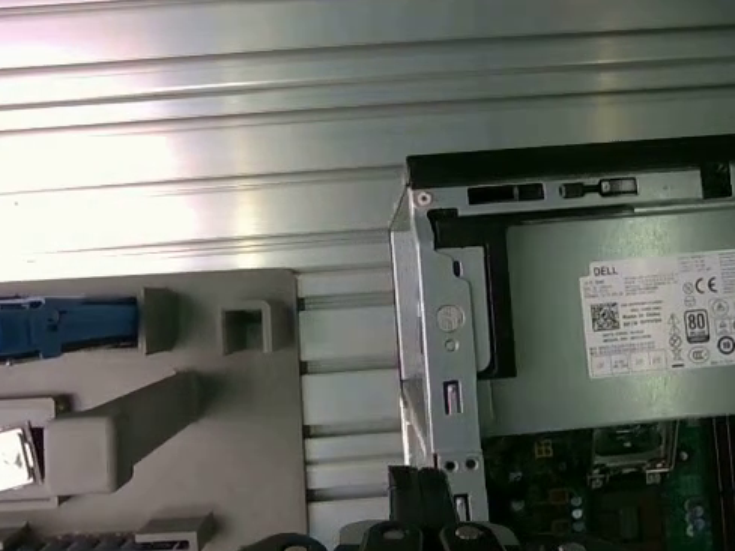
depth margin pixel 242,24 over pixel 553,218 = 16.5 centimetres
z offset pixel 650,542 from pixel 505,293 = 14.6 centimetres
sensor-to-pixel 378,461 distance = 37.2 centimetres
pixel 308,116 depth estimate = 37.8 centimetres
camera-to-pixel 471,9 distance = 38.0 centimetres
straight-line distance pixel 242,24 to pixel 505,293 = 27.4 centimetres
